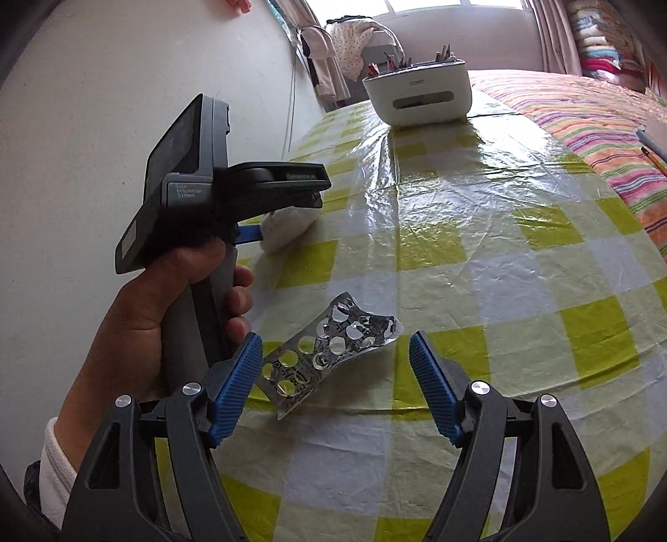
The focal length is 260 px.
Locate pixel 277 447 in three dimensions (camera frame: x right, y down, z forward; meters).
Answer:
(-0.036, 0.109, 0.130)

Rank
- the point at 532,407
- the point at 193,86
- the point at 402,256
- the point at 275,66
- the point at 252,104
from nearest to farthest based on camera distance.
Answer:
the point at 532,407 < the point at 402,256 < the point at 193,86 < the point at 252,104 < the point at 275,66

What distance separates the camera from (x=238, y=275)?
6.20 inches

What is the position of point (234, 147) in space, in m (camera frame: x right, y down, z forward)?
(-0.322, -0.401, 0.706)

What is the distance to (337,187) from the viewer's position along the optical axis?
1.124 ft

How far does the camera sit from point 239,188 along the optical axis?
12.5cm

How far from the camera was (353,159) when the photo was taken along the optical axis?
40.1 cm

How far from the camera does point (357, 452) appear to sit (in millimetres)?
114

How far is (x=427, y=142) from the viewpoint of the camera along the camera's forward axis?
351mm

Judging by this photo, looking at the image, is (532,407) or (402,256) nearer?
(532,407)

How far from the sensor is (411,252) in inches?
8.04

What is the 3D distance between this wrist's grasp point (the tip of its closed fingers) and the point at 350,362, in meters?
0.04

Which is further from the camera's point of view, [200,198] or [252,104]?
[252,104]

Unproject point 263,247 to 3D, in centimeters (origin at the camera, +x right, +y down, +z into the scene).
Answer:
(-7.7, -2.7, 26.6)

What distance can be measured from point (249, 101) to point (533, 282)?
101.5cm

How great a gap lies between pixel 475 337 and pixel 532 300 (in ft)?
0.16

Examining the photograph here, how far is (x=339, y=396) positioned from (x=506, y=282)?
13.4 centimetres

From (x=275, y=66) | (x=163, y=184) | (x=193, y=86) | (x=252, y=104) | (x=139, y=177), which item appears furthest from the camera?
(x=275, y=66)

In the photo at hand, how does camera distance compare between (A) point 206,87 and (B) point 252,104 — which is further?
(B) point 252,104

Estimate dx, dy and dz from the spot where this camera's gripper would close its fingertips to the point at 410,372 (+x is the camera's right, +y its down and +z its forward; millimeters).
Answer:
(43, 21, 8)

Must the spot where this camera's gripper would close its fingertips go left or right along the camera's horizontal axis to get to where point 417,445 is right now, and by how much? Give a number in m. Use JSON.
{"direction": "right", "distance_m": 0.042}

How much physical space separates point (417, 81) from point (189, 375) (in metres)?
0.49

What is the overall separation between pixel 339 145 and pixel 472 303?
1.459ft

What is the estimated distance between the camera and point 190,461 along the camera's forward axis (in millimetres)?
43

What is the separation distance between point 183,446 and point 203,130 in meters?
0.15

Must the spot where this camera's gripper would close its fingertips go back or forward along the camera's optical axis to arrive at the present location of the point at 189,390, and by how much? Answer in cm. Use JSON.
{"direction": "back", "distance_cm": 6.0}

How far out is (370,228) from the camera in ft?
0.81
